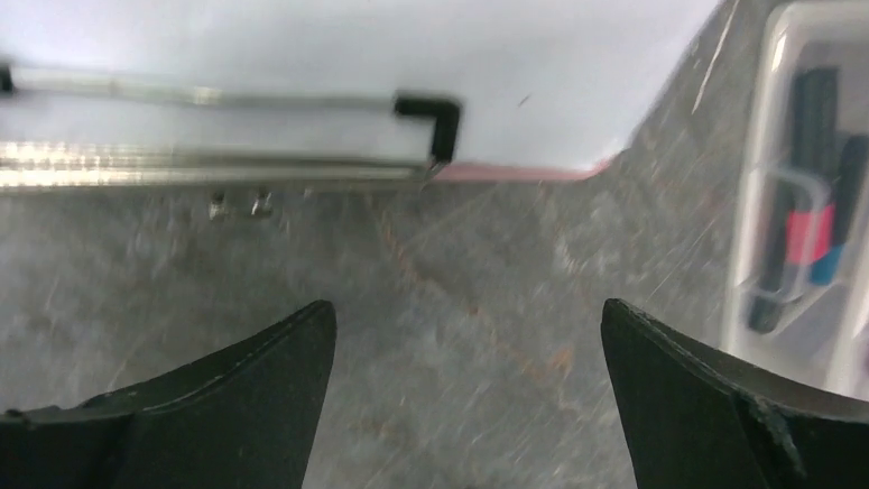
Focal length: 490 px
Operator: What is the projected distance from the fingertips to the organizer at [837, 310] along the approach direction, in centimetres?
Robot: roughly 6.0 cm
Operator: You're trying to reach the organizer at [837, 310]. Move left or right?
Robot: right
